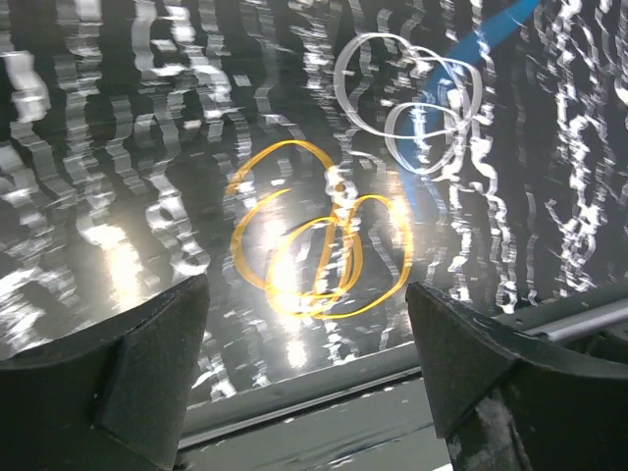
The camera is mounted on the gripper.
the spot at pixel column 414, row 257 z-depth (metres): 0.410
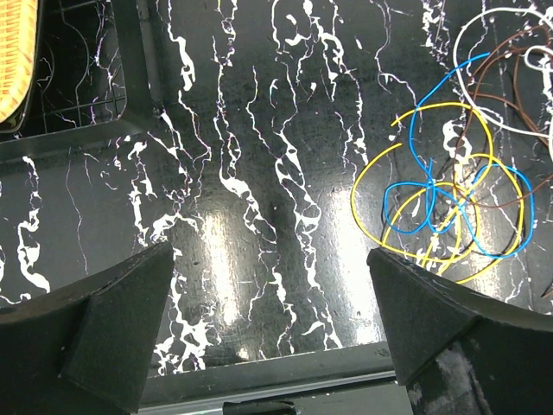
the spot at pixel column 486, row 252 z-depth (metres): 0.326
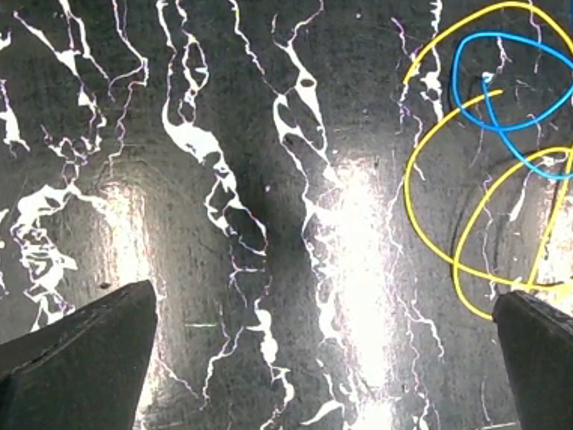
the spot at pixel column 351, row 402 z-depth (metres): 0.314
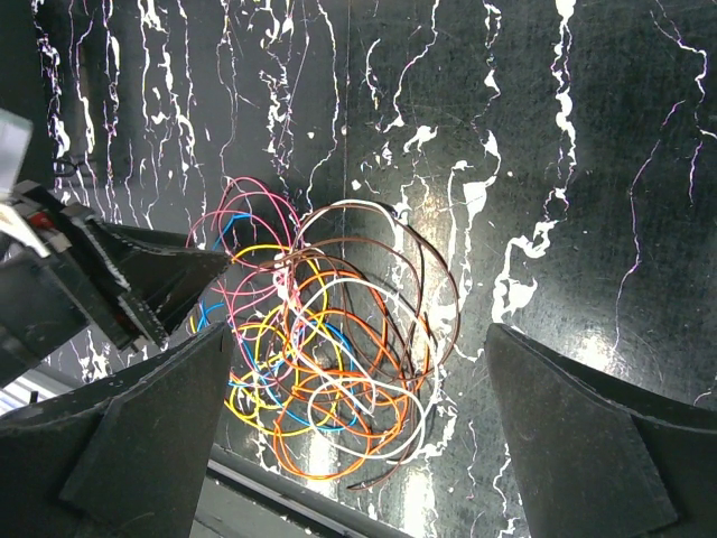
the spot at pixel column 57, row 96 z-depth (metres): 0.443
